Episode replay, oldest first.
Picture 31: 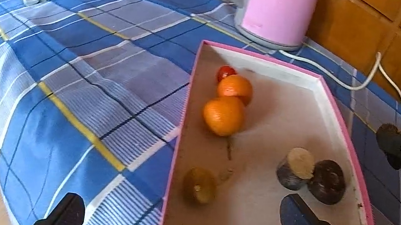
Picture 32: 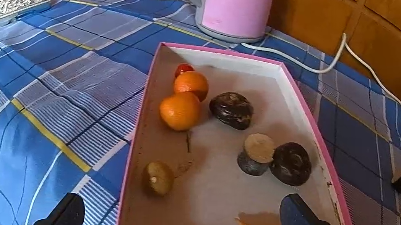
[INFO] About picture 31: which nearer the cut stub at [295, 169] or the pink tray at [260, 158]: cut stub
